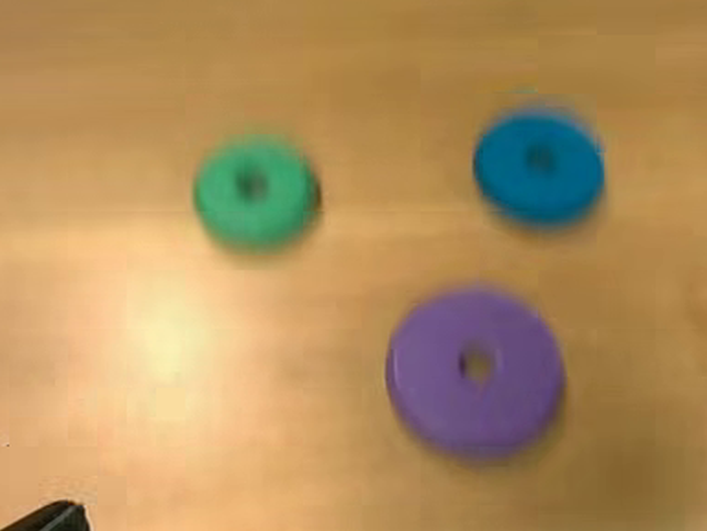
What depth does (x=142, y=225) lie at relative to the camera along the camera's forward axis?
0.36 m

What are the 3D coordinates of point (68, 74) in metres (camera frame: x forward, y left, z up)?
(0.404, 0.151, 0.102)

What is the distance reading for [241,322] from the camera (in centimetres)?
33.5

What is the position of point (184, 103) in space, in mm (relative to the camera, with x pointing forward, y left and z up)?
(395, 88, 85)

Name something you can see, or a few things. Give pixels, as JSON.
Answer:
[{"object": "purple ring", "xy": [478, 373]}]

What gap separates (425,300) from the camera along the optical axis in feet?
1.11

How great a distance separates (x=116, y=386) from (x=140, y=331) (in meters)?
0.03

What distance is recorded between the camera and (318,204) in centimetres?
36.4

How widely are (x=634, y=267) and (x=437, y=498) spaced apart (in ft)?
0.49

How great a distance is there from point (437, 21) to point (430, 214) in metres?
0.13

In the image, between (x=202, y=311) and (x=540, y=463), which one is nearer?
(x=540, y=463)

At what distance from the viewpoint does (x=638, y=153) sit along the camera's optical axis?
14.85 inches

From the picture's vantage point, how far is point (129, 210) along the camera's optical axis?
0.36 meters

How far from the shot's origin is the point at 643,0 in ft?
1.41

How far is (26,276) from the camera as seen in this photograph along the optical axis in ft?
1.14

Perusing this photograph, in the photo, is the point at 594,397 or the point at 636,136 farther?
the point at 636,136

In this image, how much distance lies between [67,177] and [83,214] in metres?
0.02

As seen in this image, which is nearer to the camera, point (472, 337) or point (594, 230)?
point (472, 337)
